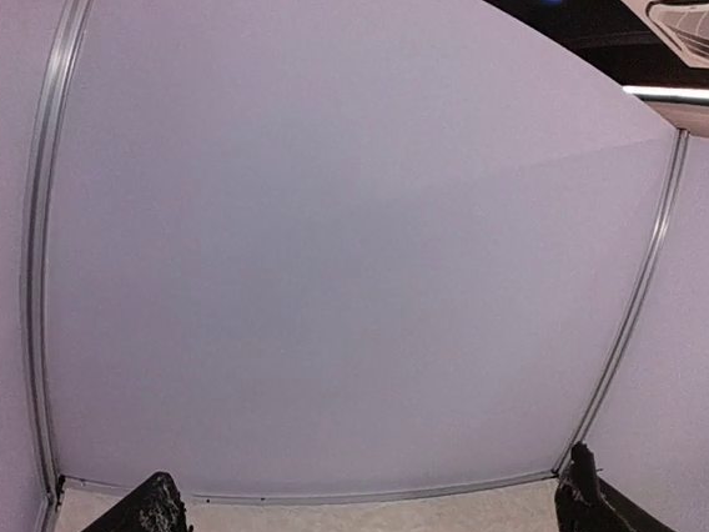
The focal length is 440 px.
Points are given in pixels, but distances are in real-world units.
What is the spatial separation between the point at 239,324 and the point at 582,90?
2.391 feet

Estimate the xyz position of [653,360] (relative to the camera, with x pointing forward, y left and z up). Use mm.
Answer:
(857, -703, -217)

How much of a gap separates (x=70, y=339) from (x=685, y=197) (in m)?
1.259

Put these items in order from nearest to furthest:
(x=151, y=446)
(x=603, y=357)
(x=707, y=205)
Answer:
(x=151, y=446)
(x=707, y=205)
(x=603, y=357)

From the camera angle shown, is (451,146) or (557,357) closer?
(451,146)

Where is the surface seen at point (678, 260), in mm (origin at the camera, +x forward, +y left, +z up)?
(838, -755, 19)

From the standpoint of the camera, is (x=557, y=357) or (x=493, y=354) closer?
(x=493, y=354)

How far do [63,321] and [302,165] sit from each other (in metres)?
0.415

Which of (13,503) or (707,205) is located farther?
(707,205)

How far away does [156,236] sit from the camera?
556mm

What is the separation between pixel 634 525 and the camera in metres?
0.060

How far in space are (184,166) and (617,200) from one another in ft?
2.707

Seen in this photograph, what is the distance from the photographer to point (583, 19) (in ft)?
5.610

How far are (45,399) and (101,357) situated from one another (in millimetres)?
126

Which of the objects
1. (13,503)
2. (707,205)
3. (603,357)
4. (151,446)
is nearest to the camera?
(13,503)

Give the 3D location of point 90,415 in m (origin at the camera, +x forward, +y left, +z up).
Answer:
(0.592, 0.425, -0.235)

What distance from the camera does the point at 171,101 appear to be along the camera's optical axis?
51.1 centimetres

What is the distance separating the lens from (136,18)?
457mm

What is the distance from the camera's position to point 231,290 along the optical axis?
0.615m

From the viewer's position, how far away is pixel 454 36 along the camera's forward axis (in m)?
0.604

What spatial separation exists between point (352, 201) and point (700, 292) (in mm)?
797

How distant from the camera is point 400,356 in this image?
74.4 cm

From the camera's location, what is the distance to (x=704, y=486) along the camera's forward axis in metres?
0.644
